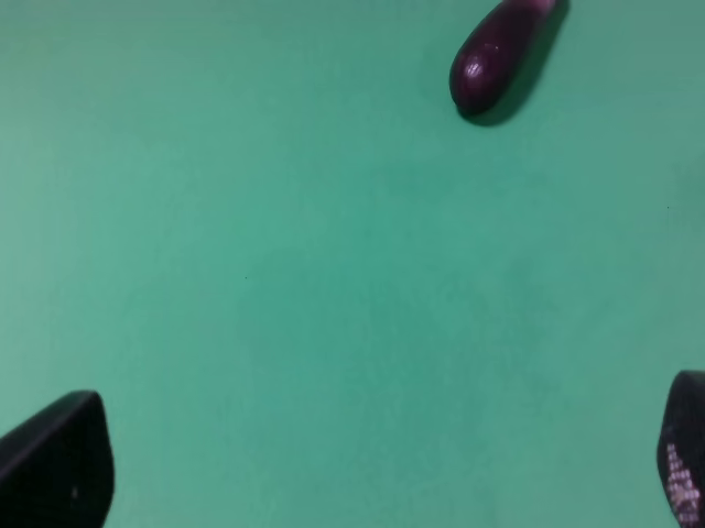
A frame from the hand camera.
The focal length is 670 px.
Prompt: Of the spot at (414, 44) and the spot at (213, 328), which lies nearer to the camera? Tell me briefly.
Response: The spot at (213, 328), by the look of it.

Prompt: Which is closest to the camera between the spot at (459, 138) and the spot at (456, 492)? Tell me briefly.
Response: The spot at (456, 492).

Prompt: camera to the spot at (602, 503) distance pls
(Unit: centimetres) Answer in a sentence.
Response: The camera is 32.0 cm from the spot at (602, 503).

